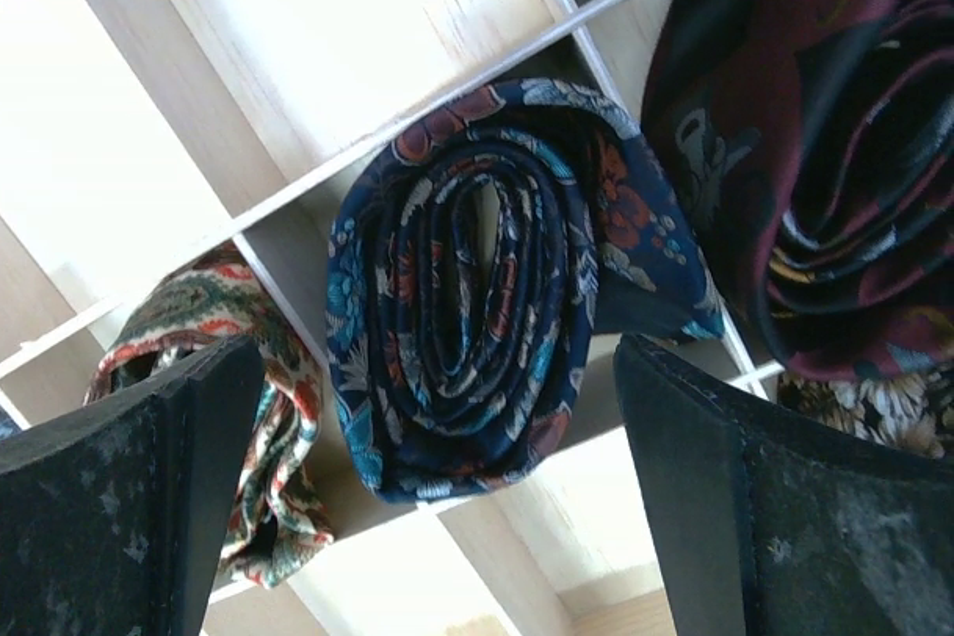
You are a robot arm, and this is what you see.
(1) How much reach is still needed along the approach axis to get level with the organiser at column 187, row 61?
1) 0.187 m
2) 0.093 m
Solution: 2
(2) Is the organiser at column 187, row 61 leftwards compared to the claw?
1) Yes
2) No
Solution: 1
